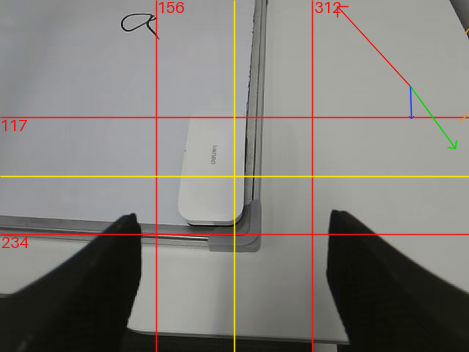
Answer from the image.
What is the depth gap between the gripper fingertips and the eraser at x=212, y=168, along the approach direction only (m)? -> 0.230
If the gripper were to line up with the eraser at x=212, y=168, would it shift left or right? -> left
